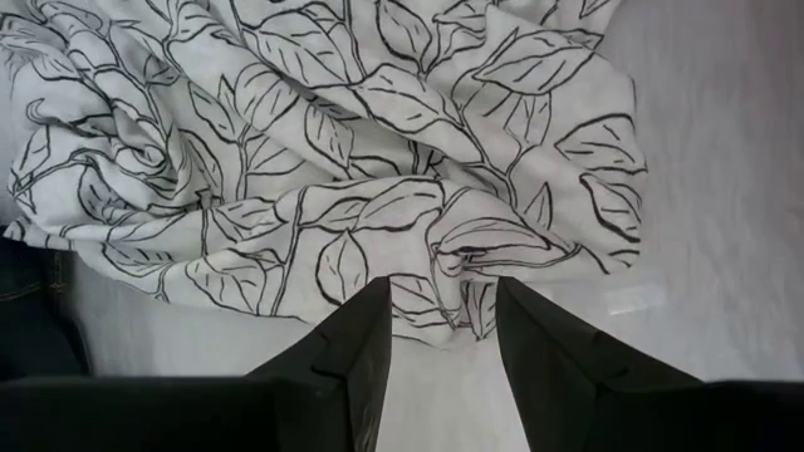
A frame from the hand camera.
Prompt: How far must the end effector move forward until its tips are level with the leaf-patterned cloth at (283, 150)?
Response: 0.134 metres.

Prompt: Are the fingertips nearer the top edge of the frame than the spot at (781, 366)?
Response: Yes.

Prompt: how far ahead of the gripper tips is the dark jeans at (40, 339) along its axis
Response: 0.100 metres.

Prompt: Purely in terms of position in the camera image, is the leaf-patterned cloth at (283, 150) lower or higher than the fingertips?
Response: Higher.

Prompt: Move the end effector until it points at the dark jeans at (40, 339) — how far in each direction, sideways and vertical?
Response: 0.221 metres left; 0.087 metres down.

